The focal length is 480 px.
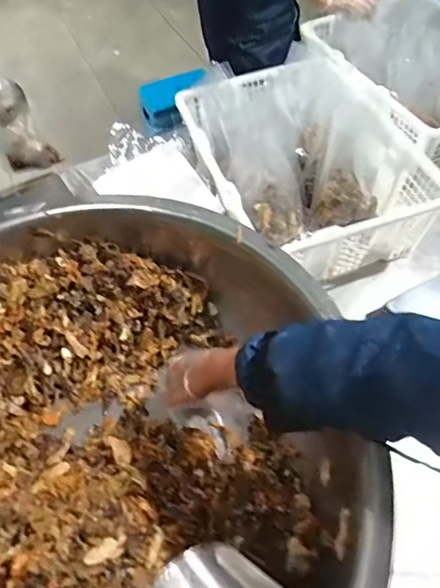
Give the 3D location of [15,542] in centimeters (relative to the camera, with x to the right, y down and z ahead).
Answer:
(-23.7, 28.5, 58.6)

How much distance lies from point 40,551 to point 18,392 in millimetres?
270

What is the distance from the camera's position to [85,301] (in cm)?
80.4

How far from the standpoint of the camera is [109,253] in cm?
81.9

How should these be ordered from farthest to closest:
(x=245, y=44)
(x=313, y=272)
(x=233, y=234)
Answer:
1. (x=245, y=44)
2. (x=313, y=272)
3. (x=233, y=234)

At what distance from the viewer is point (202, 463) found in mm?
702

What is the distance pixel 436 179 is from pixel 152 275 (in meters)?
0.52

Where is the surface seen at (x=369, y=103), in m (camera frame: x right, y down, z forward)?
(0.288, -0.367, 0.900)

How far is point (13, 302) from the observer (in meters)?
0.79

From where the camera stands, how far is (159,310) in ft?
2.62

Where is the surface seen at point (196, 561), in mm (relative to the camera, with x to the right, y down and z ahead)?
(-22, 240, 466)

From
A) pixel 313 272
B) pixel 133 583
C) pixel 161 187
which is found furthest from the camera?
pixel 161 187

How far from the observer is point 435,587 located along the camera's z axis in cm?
63.0

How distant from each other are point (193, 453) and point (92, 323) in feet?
0.87

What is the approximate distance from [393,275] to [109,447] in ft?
1.94

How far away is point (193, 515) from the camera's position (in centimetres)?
63.2

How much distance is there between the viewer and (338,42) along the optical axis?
1.20 meters

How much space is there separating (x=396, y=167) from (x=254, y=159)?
0.26 metres

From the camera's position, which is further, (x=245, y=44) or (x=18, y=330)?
(x=245, y=44)

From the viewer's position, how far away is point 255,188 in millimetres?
925

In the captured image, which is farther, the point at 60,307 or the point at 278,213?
the point at 278,213

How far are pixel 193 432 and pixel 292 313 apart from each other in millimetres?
232
